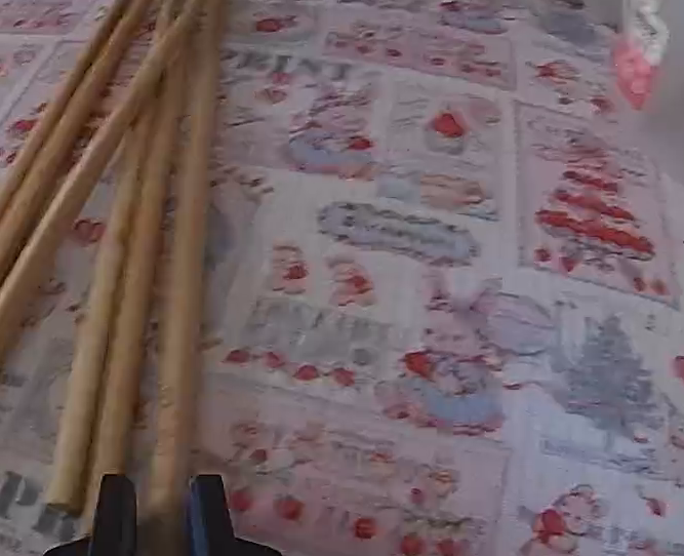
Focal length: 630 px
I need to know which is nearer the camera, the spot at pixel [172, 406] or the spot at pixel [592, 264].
spot at pixel [172, 406]

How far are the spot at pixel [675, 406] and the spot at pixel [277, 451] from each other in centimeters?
10.7

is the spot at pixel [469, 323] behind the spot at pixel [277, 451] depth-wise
yes

